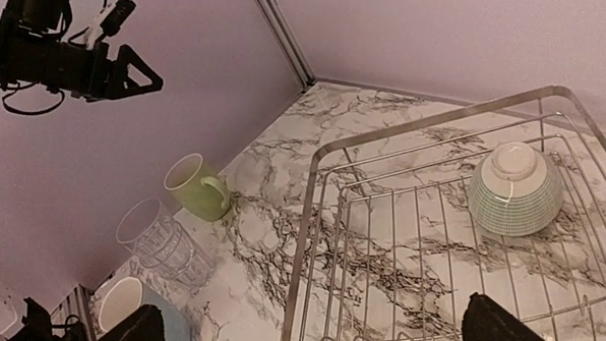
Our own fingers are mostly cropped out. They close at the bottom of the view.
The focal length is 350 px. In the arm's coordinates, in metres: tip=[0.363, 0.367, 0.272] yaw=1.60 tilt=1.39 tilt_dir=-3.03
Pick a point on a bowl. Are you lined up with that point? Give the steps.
Bowl: pixel (514, 191)
Going straight down, the gripper lands: below the image
Error right in the image ≈ 0.137 m
Error up in the image ≈ 0.168 m
Image right, in the arm's axes = (cos(yaw), sin(yaw)) = (cos(1.60), sin(1.60)) = (-0.029, 1.000)
Image up, in the arm's axes = (-sin(yaw), cos(yaw)) = (-1.000, -0.029)
Move = error right * image right + error up * image up = 0.137 * (-0.029, 1.000) + 0.168 * (-1.000, -0.029) = (-0.172, 0.132) m
New position = tip + move = (0.363, 0.367) + (-0.172, 0.132) = (0.191, 0.499) m
Length of the move = sqrt((-0.172)^2 + 0.132^2) = 0.217 m
Lined up (within 0.02 m)? 0.217 >= 0.02, so no
